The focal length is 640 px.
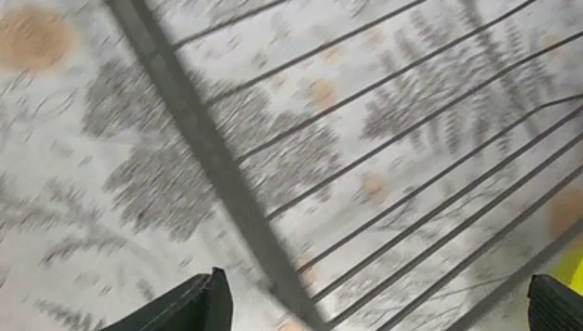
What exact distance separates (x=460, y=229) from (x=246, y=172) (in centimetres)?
13.5

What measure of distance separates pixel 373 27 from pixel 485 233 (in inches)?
5.60

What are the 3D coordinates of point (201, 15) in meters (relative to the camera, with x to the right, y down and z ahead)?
(-0.045, -0.076, 0.340)

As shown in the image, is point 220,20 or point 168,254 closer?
point 168,254

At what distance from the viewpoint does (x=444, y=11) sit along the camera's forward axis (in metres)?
0.399

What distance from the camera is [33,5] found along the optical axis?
12.25 inches

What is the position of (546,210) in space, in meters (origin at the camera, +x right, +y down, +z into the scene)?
(0.169, 0.029, 0.403)

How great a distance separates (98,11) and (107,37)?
0.013 m

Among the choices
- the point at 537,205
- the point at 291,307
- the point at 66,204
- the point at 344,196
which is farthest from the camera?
the point at 537,205

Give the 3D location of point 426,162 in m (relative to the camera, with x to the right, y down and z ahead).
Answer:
(0.081, -0.002, 0.374)

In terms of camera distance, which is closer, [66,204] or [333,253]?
[66,204]

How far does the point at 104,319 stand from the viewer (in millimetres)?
297

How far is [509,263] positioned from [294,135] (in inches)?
6.27

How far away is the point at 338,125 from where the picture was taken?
358 millimetres

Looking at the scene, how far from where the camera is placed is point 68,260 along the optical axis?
0.972 ft

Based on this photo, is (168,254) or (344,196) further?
(344,196)

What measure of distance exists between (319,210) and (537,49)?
20.1cm

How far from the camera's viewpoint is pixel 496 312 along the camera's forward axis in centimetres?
37.4

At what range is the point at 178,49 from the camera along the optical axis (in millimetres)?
332

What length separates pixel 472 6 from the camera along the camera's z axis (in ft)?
1.337

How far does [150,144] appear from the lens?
0.319 meters

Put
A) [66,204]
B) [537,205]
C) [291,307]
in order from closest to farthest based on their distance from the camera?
[66,204]
[291,307]
[537,205]

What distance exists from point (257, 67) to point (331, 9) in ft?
0.194
